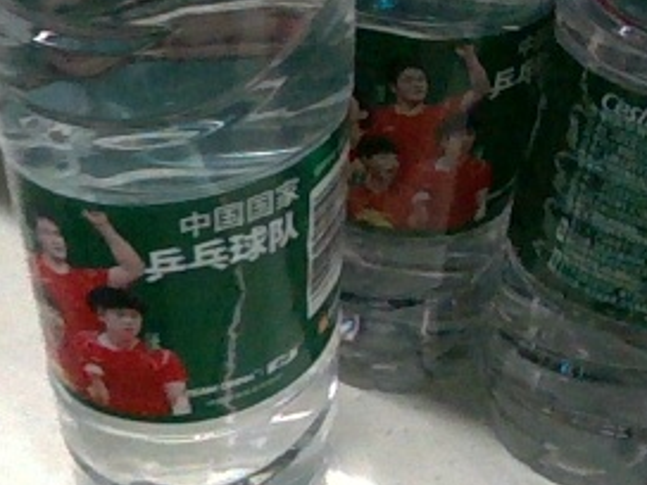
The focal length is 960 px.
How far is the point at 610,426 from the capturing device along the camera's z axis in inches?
9.26

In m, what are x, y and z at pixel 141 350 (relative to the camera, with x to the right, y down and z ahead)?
(-0.033, 0.019, 0.168)

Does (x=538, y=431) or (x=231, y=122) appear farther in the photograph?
(x=538, y=431)

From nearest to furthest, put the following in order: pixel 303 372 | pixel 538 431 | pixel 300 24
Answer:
pixel 300 24, pixel 303 372, pixel 538 431

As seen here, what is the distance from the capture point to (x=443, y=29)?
20.2 cm

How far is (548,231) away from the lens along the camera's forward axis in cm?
21.5

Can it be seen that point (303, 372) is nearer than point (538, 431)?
Yes

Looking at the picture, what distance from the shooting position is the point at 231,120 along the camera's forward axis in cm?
14.6

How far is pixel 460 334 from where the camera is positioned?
0.26 m

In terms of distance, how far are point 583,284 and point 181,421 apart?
92mm

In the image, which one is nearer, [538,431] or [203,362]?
[203,362]

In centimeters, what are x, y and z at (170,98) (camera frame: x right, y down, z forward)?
(-2.3, -2.2, 14.1)

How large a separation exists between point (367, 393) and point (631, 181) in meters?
0.11

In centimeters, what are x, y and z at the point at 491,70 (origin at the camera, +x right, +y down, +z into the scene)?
(3.6, -3.8, 20.8)

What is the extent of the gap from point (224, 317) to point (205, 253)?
15mm

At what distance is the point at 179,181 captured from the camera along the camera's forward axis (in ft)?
0.49

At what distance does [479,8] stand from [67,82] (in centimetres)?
9.8

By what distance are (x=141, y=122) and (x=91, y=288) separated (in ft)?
0.11

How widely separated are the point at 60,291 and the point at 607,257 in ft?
0.37

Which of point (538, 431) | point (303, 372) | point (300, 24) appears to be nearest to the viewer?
point (300, 24)

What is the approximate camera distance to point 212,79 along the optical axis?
0.14 m

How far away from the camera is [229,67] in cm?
14.2

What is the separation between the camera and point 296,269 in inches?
6.80
